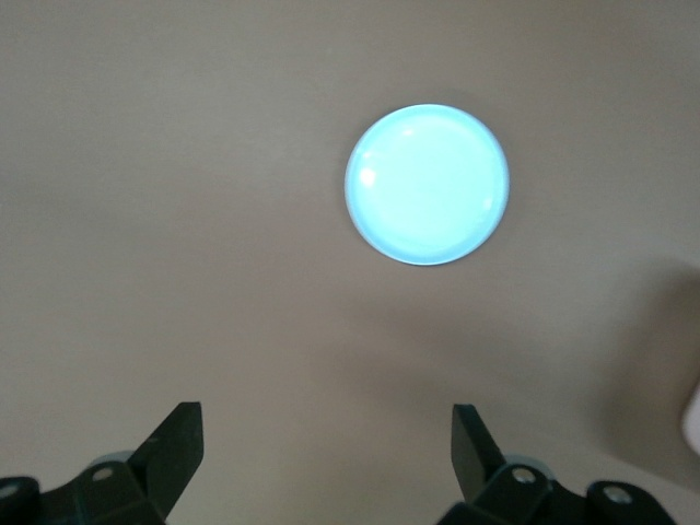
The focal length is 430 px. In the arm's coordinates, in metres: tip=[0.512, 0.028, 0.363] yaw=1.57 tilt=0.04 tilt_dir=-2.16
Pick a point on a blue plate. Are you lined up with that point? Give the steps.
Blue plate: pixel (427, 184)
Going straight down, the gripper lands at: (355, 297)
Gap right in the image ≈ 0.088 m
Gap up in the image ≈ 0.136 m
Image right, in the arm's axes = (cos(yaw), sin(yaw)) = (cos(1.57), sin(1.57)) = (0.001, 1.000)
Image up, in the arm's axes = (-sin(yaw), cos(yaw)) = (-1.000, 0.001)
Move = gap right × image right + gap up × image up = 0.088 × (0.001, 1.000) + 0.136 × (-1.000, 0.001) = (-0.136, 0.088) m
Target = tip + move = (0.512, 0.028) + (-0.136, 0.088) = (0.376, 0.116) m
Distance to move = √((-0.136)² + 0.088²) = 0.162 m
Lined up (within 0.02 m)? 0.162 ≥ 0.02, so no
